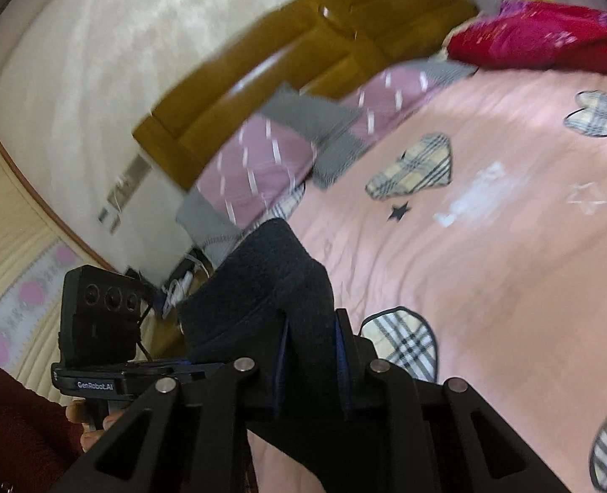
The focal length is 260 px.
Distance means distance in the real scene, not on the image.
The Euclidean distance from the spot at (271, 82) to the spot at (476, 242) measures 84 centimetres.
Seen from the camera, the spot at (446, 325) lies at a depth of 23 centimetres.
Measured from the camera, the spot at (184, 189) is 85 centimetres away.
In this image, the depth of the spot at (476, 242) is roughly 26 centimetres.
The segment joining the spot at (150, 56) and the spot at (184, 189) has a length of 59 centimetres.
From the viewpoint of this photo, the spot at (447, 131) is 43 centimetres away.
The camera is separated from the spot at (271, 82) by 79 centimetres.
